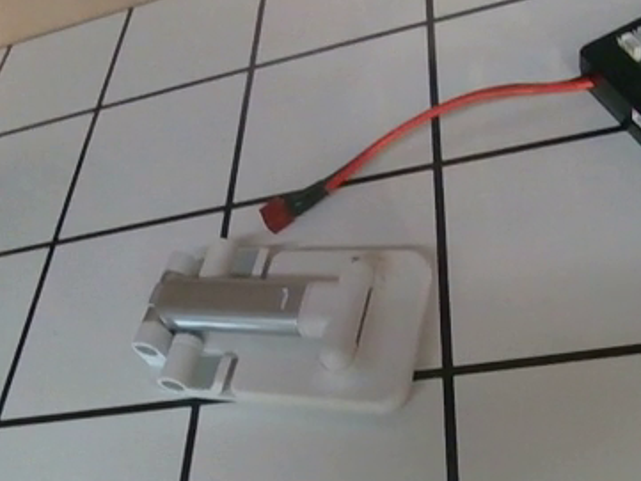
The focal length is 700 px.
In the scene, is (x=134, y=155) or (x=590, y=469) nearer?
(x=590, y=469)

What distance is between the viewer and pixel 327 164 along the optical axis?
330 millimetres

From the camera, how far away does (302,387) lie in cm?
24.5

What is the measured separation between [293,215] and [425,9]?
14.2cm

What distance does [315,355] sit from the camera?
9.77 inches

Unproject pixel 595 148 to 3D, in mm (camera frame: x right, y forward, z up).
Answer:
(110, 281, 37)

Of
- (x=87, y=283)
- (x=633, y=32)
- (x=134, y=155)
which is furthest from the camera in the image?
(x=134, y=155)

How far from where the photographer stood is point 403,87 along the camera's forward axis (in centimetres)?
34.4

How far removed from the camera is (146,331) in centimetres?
27.3

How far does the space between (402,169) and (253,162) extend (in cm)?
7.9

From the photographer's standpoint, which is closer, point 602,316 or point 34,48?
point 602,316

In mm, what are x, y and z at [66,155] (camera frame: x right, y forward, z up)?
(-144, 411, 48)

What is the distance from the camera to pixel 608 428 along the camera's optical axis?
0.694 feet

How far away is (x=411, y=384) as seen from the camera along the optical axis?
23.8 centimetres

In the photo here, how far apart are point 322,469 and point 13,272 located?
0.212m

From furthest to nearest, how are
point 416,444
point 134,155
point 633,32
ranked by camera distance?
point 134,155 > point 633,32 > point 416,444

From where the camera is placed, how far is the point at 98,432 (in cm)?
28.1

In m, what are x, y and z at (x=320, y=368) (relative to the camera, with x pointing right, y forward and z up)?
(0.000, 0.246, -0.045)

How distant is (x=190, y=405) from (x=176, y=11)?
287 millimetres

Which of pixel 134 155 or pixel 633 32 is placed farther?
pixel 134 155

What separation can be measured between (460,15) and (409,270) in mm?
164

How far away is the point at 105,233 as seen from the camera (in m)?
0.357

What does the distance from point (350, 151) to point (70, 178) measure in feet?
0.544
